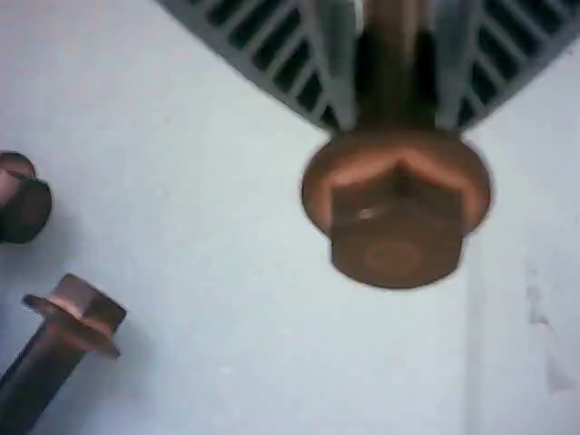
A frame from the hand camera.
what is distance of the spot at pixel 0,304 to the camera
9 in
